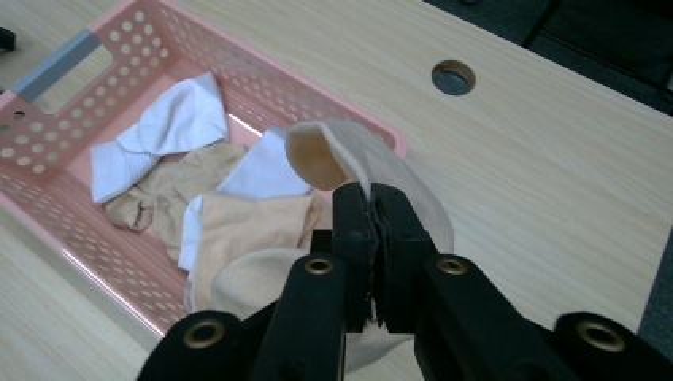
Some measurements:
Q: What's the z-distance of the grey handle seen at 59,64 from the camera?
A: 29.1 centimeters
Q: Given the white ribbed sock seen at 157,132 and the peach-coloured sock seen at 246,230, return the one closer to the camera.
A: the peach-coloured sock
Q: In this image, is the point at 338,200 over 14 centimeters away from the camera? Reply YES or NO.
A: NO
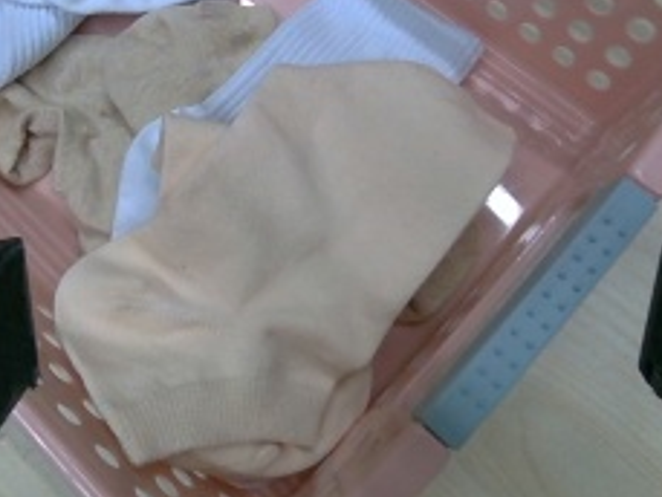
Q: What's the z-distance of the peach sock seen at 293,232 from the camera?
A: 20.8 centimeters
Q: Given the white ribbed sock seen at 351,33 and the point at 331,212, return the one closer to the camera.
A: the point at 331,212
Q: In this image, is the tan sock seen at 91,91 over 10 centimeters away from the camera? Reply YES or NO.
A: YES
